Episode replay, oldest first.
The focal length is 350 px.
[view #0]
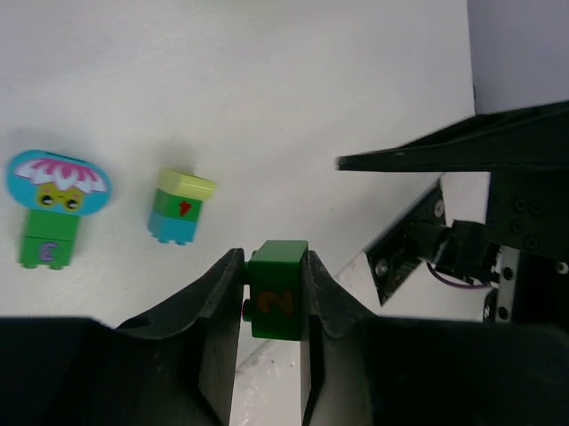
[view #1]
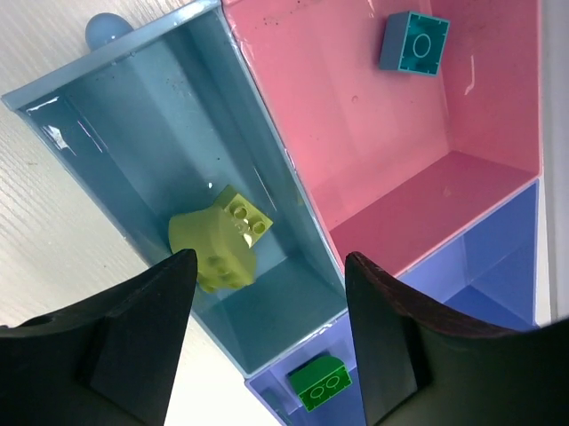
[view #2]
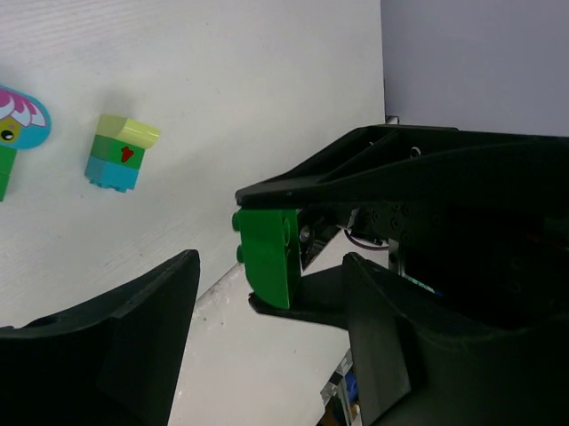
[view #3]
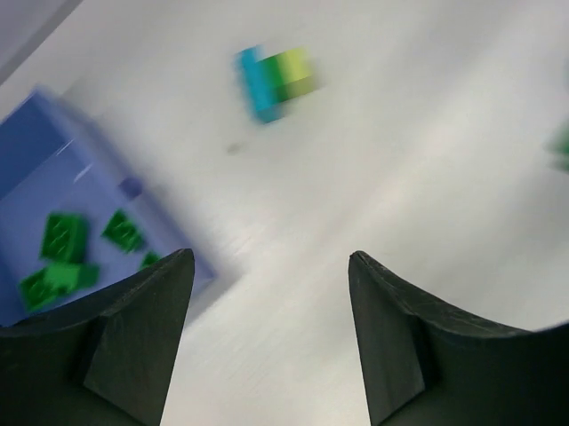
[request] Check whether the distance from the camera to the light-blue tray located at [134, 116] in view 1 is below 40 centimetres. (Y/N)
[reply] Y
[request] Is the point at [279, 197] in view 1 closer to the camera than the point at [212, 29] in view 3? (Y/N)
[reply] Y
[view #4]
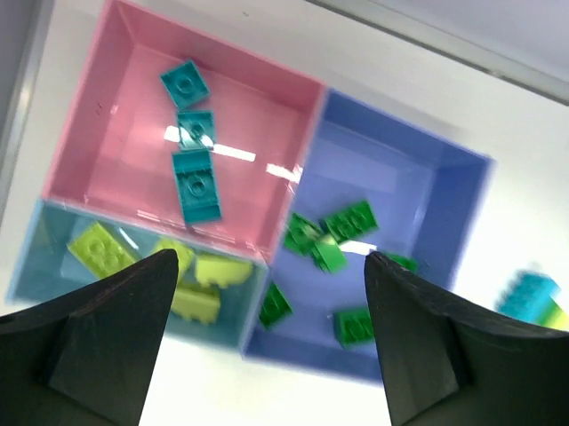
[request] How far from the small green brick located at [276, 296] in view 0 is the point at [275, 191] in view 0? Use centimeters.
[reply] 26.4
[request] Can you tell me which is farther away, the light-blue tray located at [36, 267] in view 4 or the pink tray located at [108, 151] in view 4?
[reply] pink tray
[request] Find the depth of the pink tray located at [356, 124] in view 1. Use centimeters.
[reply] 23.4
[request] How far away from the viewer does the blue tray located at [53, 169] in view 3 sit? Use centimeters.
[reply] 36.3
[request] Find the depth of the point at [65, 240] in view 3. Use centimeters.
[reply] 33.2
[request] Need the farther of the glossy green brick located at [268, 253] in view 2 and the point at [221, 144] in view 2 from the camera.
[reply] point at [221, 144] in view 2
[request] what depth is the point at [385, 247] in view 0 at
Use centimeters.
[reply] 52.9
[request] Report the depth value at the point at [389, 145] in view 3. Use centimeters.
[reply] 32.7
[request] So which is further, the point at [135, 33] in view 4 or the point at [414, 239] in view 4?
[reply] point at [414, 239] in view 4
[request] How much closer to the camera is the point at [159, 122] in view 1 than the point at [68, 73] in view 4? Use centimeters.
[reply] 10.9
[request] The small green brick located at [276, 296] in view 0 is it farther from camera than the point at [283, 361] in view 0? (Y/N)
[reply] N
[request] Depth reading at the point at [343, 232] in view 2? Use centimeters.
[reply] 71.5
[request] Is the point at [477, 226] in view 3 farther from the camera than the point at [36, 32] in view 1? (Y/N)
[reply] Y
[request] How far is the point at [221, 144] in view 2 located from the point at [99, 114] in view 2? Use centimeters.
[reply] 14.3
